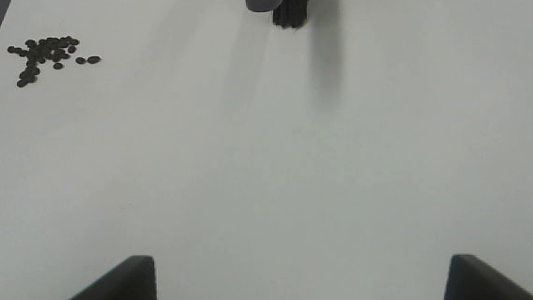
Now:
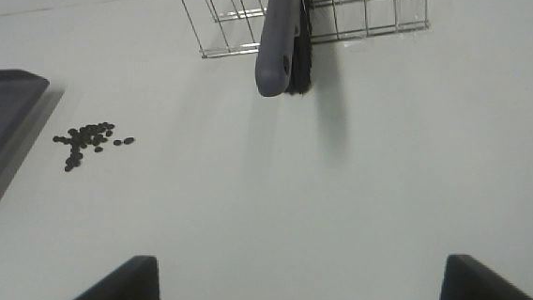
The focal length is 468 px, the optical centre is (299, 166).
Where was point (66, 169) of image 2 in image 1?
[18, 85]
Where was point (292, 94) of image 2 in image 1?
[284, 27]
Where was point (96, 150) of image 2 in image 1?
[55, 66]
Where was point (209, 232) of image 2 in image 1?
[176, 169]
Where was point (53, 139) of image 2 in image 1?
[8, 50]
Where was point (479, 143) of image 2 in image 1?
[487, 100]
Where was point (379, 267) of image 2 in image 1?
[363, 224]
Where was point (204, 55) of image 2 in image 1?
out of view
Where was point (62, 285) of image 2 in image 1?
[2, 211]
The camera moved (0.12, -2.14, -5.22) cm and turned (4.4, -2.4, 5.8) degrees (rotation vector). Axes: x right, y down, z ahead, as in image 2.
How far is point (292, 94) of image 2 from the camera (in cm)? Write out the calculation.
Same point in image 1: (284, 27)
Lens distortion: small
Corrected for the turn = (284, 27) rotated by (-4.4, 2.4, -5.8) degrees = (292, 67)
Disparity in y = 67 - 94 = -27 px
Pixels from centre = 67 - 166 = -99 px
Depth = (focal length * move down - pixels from centre * move ahead) / disparity = (468 * (-2.14) - (-99) * (-5.22)) / (-27) = (-1001.52 - 516.78) / (-27) = -1518.3 / (-27) = 56.2 cm
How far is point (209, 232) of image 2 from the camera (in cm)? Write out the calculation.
Same point in image 1: (176, 169)
Lens distortion: small
Corrected for the turn = (176, 169) rotated by (-4.4, 2.4, -5.8) degrees = (199, 216)
Disparity in y = 216 - 232 = -16 px
Pixels from centre = 216 - 166 = 50 px
Depth = (focal length * move down - pixels from centre * move ahead) / disparity = (468 * (-2.14) - 50 * (-5.22)) / (-16) = (-1001.52 - (-261)) / (-16) = -740.52 / (-16) = 46.3 cm
